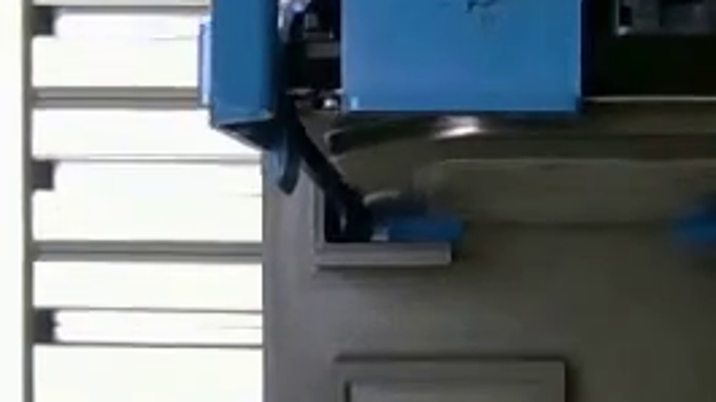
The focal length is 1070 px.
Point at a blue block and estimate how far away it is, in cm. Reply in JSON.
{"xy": [455, 20], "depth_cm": 11.2}
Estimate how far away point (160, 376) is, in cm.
27.6
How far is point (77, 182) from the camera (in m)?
0.28
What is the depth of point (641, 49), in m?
0.12
